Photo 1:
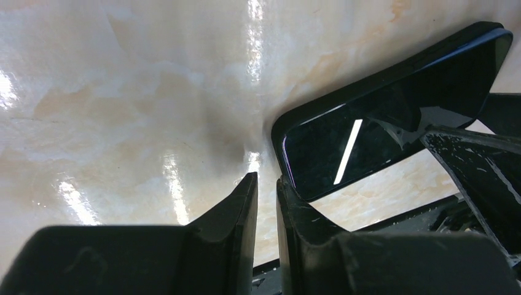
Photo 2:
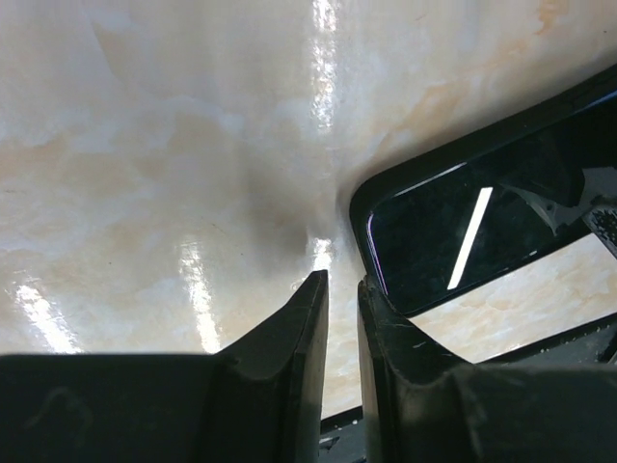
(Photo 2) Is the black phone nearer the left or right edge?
right

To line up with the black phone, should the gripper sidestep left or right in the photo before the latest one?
right

